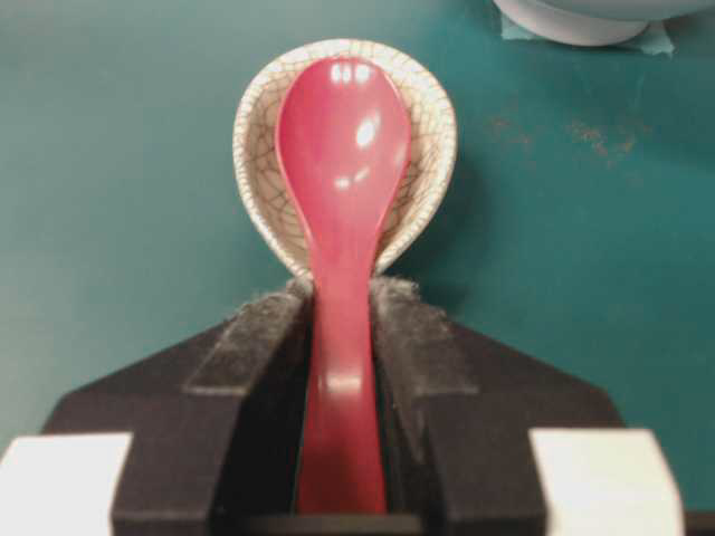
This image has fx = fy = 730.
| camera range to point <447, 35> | 27.7 cm |
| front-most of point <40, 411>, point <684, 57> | Point <40, 411> |
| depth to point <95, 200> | 22.1 cm |
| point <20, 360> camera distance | 18.8 cm |
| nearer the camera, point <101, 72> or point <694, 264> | Point <694, 264> |
